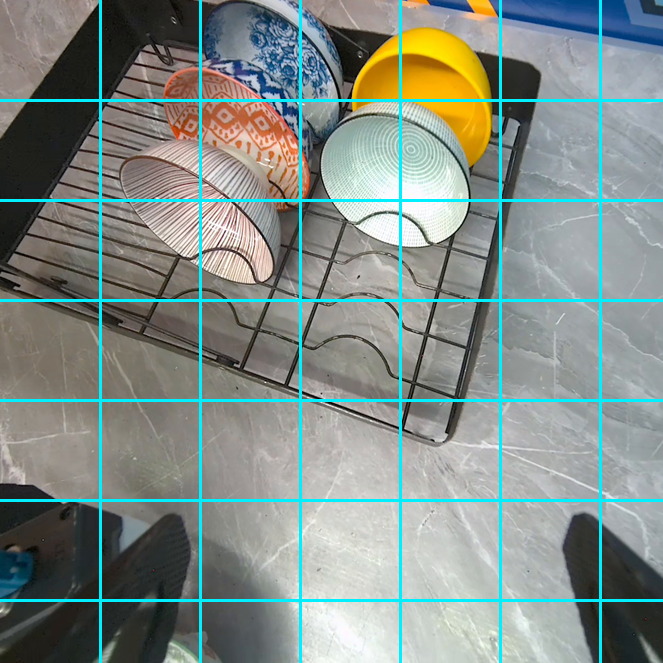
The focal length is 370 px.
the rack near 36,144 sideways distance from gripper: Left by 30 centimetres.
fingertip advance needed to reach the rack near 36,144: 30 centimetres.
